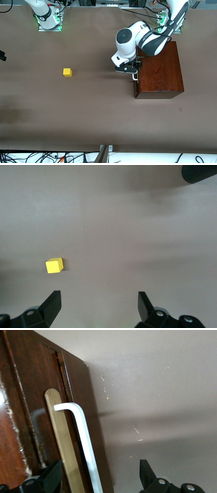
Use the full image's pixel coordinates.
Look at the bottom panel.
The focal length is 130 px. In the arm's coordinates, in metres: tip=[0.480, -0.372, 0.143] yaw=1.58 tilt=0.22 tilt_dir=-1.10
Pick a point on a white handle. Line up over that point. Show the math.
White handle: pixel (83, 442)
Spot straight below the gripper: (117, 427)
Offset right in the picture ≈ -0.021 m
Offset up in the picture ≈ 0.027 m (measured parallel to the ground, though from here the point appears below the landing spot)
Picture right, in the arm's axes = (cos(yaw), sin(yaw)) = (cos(1.58), sin(1.58)) = (-0.009, 1.000)
Picture up, in the arm's axes = (-sin(yaw), cos(yaw)) = (-1.000, -0.009)
Move = offset right * picture right + offset up * picture up = -0.021 * (-0.009, 1.000) + 0.027 * (-1.000, -0.009) = (-0.027, -0.021) m
Goal = tip + move = (0.480, -0.372) + (-0.027, -0.021) = (0.453, -0.393) m
Length of the move = sqrt((-0.027)^2 + (-0.021)^2) = 0.034 m
Lined up to begin with (within 0.02 m)? 0.034 >= 0.02, so no
